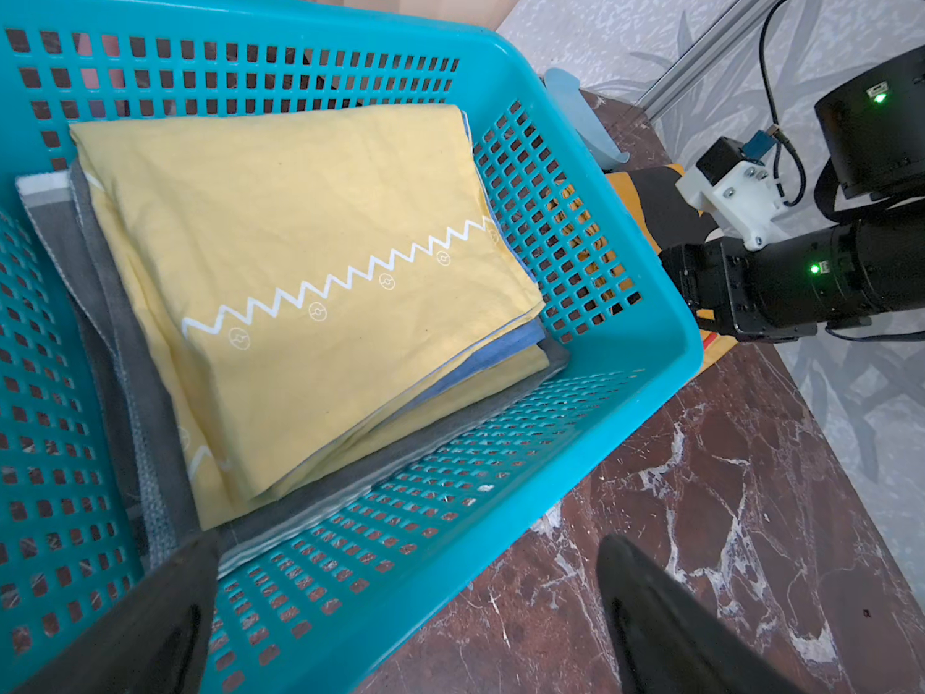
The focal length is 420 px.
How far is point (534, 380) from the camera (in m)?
0.29
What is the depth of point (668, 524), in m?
0.33
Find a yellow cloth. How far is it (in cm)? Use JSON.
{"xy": [314, 261], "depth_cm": 23.2}
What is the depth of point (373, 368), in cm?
22.5
